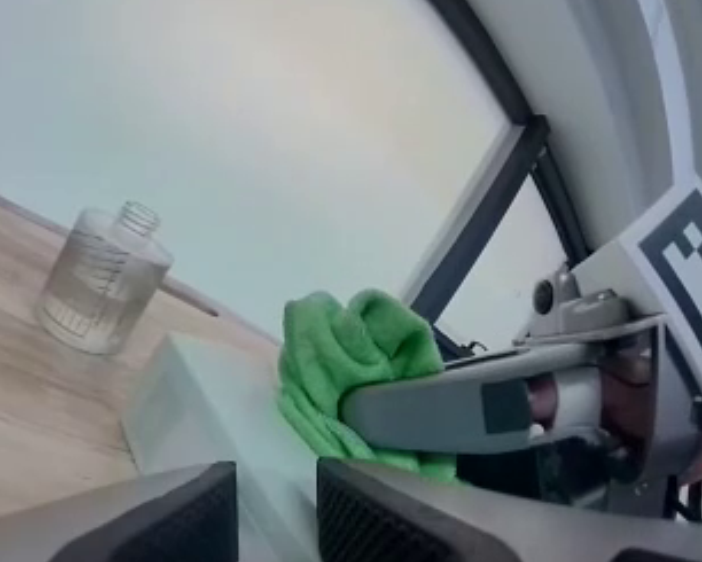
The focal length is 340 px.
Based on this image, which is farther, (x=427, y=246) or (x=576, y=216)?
(x=576, y=216)

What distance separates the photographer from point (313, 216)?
2.939ft

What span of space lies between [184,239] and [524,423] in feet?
2.55

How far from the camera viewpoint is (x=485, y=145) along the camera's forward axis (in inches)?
44.89

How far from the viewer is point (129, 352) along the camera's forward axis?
7.99 inches

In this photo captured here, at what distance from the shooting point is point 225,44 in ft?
2.13

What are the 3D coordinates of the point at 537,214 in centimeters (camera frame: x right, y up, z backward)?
(76.0, 26.8, -137.1)

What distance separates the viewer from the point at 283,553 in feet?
0.31

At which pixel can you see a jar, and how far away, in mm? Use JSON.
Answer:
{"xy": [106, 276], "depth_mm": 161}

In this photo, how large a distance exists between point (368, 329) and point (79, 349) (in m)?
0.17

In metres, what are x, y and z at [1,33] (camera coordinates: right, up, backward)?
(-0.658, 0.525, -0.387)

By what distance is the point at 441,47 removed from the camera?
933 mm

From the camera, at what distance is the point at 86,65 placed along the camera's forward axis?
51.0 centimetres

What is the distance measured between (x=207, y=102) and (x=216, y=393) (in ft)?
2.45

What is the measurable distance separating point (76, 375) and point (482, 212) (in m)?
1.19

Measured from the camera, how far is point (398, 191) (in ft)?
3.32

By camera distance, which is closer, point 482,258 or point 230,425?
point 230,425

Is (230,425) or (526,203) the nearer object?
(230,425)
